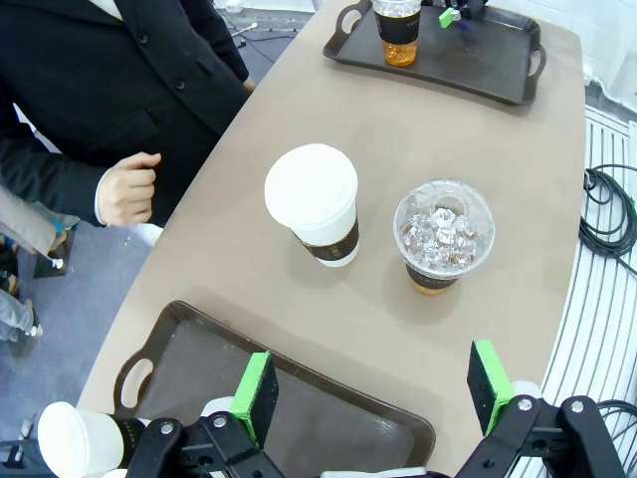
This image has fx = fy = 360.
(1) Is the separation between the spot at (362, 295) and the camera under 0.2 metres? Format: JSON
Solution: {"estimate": false}
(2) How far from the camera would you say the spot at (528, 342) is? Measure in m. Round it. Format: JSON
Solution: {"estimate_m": 0.38}
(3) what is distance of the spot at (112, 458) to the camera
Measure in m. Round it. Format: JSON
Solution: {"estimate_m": 0.31}
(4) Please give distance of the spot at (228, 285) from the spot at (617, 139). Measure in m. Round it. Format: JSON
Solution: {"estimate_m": 0.84}
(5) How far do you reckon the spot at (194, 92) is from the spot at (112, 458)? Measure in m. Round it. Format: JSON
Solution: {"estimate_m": 0.56}
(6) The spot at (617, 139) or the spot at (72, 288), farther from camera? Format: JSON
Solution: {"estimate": "spot at (72, 288)"}
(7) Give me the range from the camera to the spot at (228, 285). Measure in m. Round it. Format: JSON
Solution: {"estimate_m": 0.49}
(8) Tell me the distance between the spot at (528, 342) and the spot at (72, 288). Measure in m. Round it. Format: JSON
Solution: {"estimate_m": 2.10}
